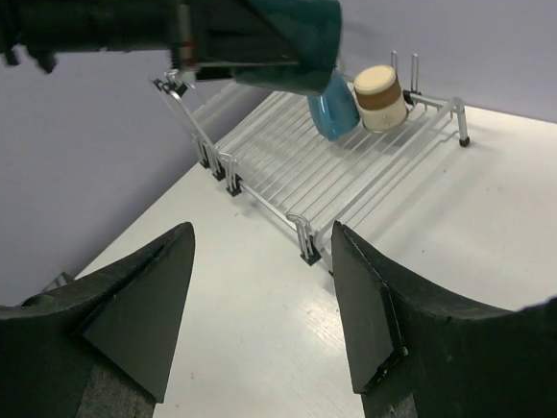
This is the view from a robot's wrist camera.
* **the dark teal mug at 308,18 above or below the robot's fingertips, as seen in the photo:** above
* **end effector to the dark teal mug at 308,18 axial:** 22cm
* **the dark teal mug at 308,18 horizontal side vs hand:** right
